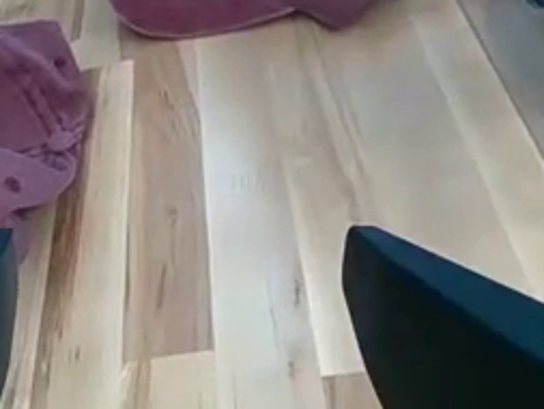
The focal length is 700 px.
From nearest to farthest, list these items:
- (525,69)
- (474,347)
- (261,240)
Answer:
(474,347), (261,240), (525,69)

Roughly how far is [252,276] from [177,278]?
38 mm

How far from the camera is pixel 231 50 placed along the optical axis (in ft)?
1.531

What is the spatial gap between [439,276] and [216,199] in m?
0.296

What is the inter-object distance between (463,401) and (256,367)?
24.0 centimetres

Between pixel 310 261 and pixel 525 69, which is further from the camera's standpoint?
pixel 525 69

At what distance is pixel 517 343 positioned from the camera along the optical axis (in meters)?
0.075

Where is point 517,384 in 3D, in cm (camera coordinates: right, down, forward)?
(2.3, 1.7, 7.6)

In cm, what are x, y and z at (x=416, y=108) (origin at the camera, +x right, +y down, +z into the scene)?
(7.6, -5.4, 40.3)

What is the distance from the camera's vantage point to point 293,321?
0.329m

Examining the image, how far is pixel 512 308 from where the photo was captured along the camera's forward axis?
84 mm

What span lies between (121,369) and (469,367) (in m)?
0.266

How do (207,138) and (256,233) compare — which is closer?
(256,233)

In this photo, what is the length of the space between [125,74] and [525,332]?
0.424 metres

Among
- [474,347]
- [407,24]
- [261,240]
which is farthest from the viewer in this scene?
[407,24]

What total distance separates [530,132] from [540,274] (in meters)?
0.085

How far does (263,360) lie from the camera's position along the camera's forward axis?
0.319 metres

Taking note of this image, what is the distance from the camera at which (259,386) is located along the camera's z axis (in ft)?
1.022

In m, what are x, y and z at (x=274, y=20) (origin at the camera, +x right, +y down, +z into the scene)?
(0.000, -0.127, 0.479)

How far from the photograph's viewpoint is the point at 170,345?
1.083ft

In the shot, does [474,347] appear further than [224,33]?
No

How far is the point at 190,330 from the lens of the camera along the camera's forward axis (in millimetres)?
334

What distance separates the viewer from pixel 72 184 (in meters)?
0.410
